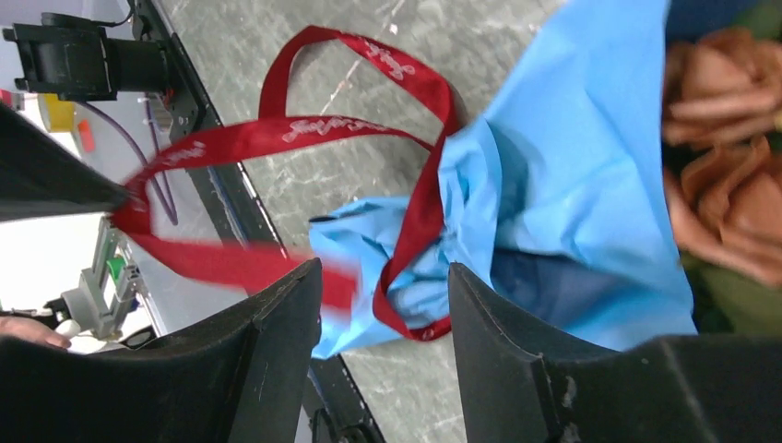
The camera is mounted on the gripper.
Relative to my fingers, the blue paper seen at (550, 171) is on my right.
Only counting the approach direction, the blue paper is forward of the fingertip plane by 7 cm.
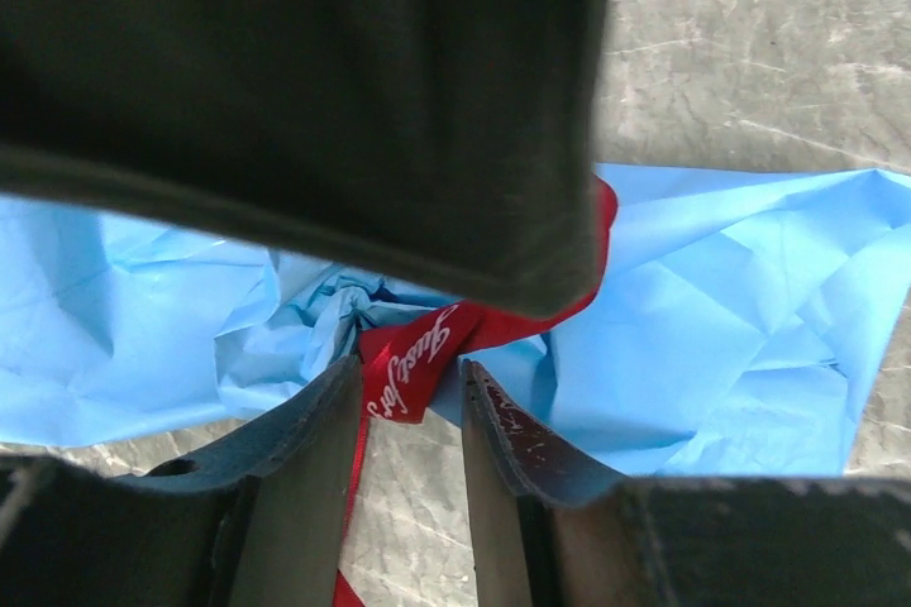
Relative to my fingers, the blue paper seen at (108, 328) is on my left.
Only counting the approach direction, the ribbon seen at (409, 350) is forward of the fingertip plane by 1 cm.
